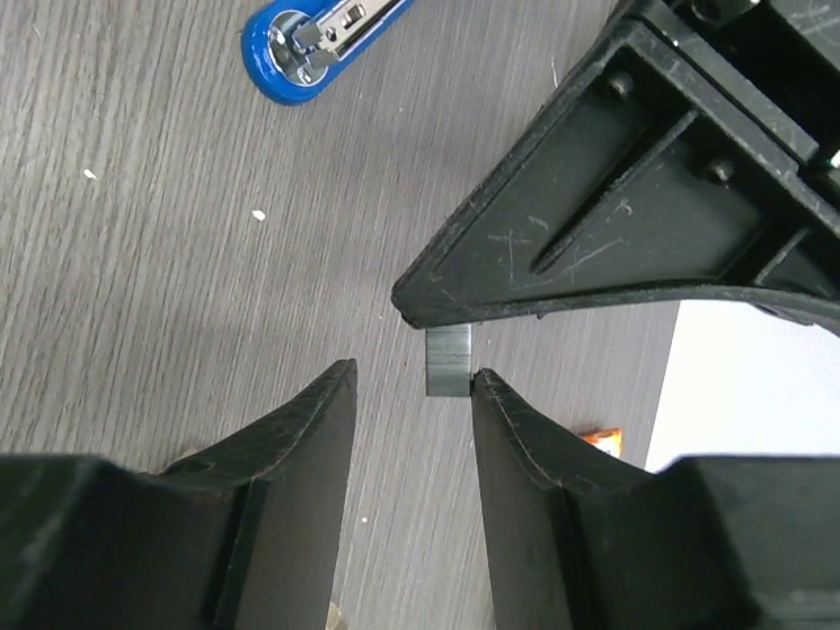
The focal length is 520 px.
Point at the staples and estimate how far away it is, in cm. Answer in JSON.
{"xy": [446, 357], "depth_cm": 14.0}
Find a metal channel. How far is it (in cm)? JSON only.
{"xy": [309, 40], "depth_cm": 19.0}
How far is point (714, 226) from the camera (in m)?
0.121
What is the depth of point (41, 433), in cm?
17.2
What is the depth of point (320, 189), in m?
0.234
